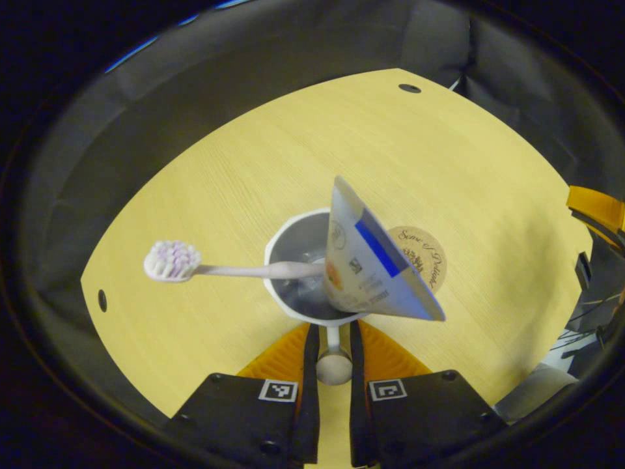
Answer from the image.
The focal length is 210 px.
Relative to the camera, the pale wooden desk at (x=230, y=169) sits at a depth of 274 mm.
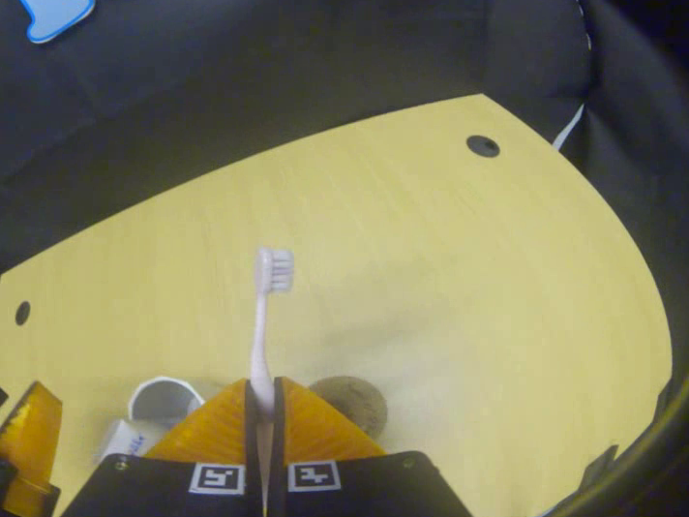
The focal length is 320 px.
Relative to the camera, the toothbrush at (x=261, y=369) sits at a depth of 124 mm.
